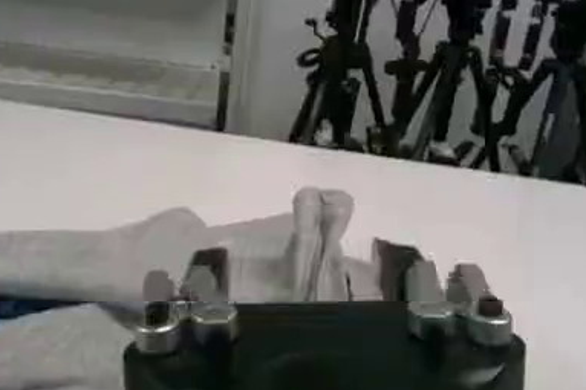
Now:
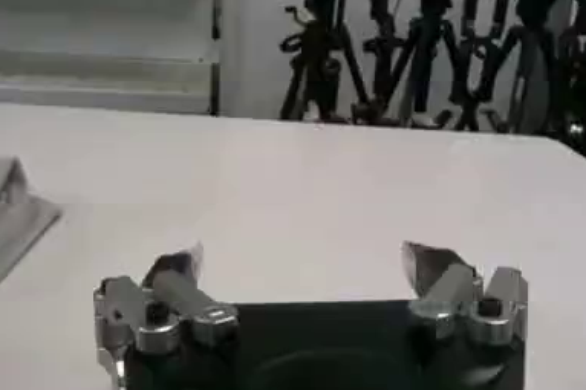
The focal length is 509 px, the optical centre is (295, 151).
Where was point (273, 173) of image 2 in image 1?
[271, 207]
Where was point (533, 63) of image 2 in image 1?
[564, 99]
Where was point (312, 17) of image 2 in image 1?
[333, 32]
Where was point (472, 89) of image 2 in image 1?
[495, 121]
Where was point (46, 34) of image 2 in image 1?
[56, 28]
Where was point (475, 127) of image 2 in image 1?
[495, 162]
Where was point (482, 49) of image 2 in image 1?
[509, 80]
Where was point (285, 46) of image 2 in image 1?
[302, 60]
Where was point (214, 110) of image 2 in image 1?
[221, 122]
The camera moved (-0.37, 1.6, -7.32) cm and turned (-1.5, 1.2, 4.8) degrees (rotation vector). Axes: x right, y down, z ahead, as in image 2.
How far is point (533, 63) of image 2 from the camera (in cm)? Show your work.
Match in image 1: (564, 99)
Lens distortion: small
With the camera's turn undone = (564, 99) rotated by (1.5, -1.2, -4.8) degrees = (546, 64)
Shift in x = 546 − 533 = 13 px
Pixels from centre = 546 − 295 = 251 px
Depth = (focal length × move right − pixels from centre × move ahead) / shift = (509 × (-0.37) − 251 × (-7.32)) / 13 = (-188.33 − (-1837.32)) / 13 = 1648.99 / 13 = 126.8 cm
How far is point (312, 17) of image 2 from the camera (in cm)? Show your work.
Match in image 1: (333, 32)
Lens distortion: small
With the camera's turn undone = (333, 32) rotated by (1.5, -1.2, -4.8) degrees = (312, 16)
Shift in y = 16 − 17 = -1 px, too small to triangulate
Estimated depth ≈ 119.6 cm
